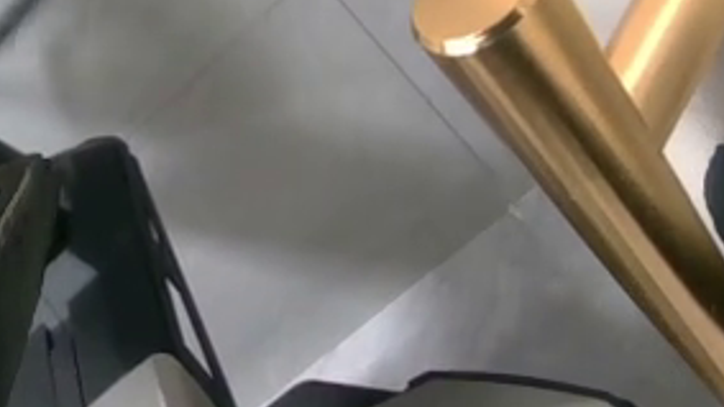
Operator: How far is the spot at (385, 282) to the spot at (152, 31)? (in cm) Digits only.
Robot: 39.8
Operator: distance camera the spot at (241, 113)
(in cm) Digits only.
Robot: 70.3
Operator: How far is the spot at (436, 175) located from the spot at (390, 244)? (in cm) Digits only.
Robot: 9.7
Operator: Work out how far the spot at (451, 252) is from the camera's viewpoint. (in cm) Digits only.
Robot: 90.5
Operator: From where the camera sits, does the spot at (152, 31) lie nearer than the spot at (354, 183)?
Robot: yes
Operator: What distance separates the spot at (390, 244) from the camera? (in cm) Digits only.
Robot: 86.8
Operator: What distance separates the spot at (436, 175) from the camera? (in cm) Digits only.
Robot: 81.5
